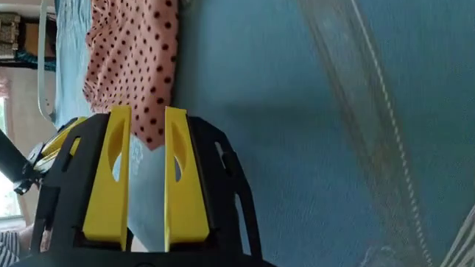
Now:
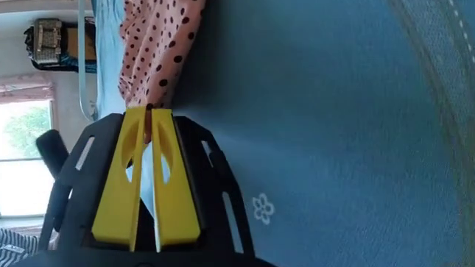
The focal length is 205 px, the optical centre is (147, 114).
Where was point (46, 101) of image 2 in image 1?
[0, 99]
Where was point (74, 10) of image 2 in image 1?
[34, 6]
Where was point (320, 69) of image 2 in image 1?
[258, 95]
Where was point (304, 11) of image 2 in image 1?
[250, 49]
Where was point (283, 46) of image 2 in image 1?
[231, 75]
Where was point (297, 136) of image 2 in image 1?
[238, 143]
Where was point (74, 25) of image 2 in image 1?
[34, 21]
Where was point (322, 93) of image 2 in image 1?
[258, 113]
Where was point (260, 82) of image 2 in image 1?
[211, 100]
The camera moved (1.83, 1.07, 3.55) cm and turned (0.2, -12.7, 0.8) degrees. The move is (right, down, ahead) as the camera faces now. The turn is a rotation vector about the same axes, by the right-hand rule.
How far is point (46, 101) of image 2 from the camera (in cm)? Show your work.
Match in image 1: (0, 99)
Lens distortion: too large to triangulate
Estimated depth ~ 351.9 cm
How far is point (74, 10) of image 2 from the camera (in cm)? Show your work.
Match in image 1: (34, 6)
Lens distortion: too large to triangulate
Estimated depth ~ 220.1 cm
